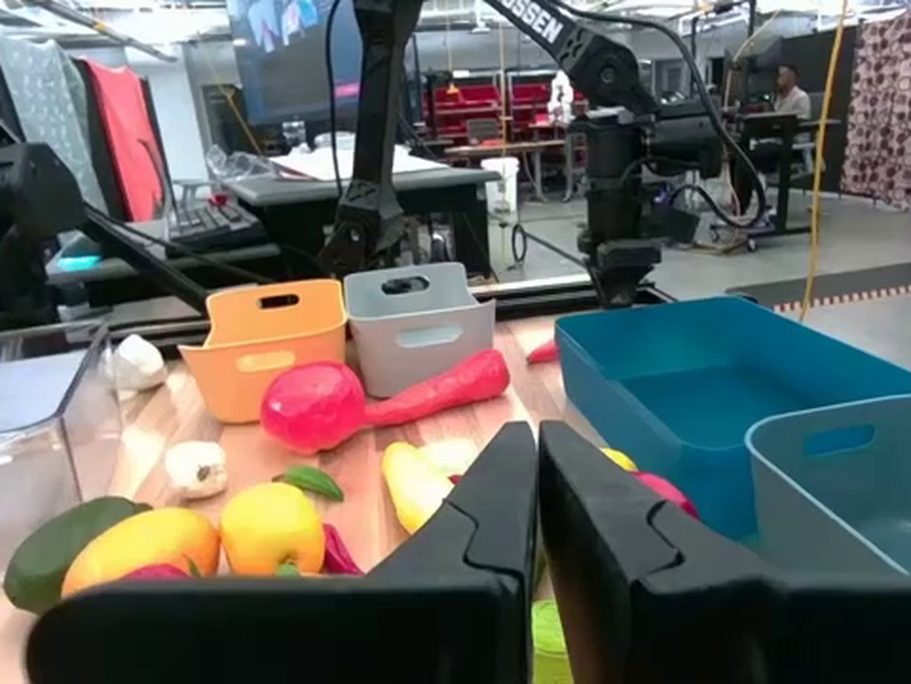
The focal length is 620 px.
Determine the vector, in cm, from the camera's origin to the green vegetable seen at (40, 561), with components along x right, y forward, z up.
[-22.3, 31.2, -10.9]

